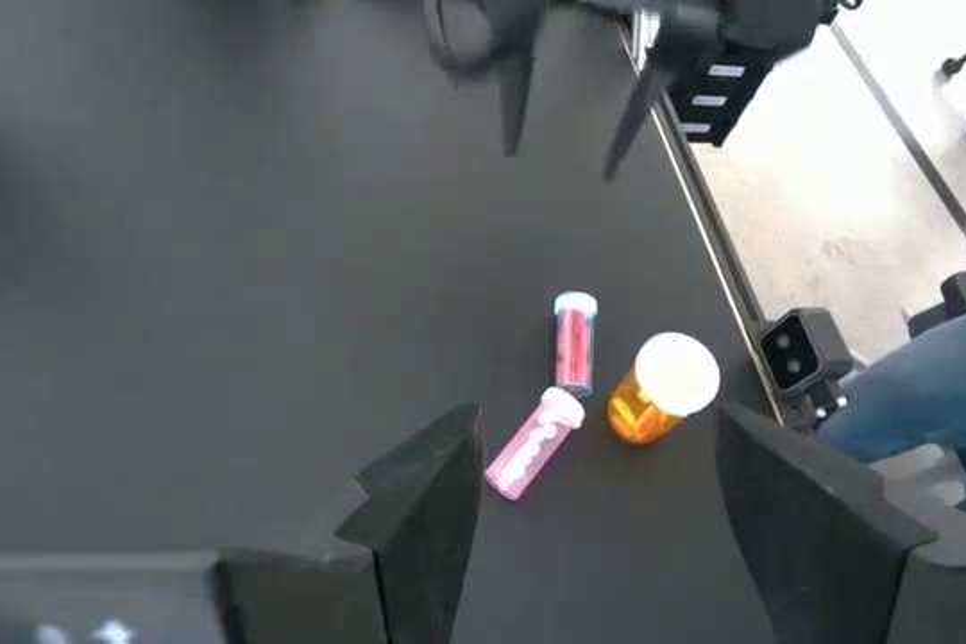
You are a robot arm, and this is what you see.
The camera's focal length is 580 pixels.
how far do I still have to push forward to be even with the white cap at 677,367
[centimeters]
Looks like 18.4 cm.
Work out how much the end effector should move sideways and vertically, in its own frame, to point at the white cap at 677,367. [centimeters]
Move 5.7 cm right and 6.9 cm down.
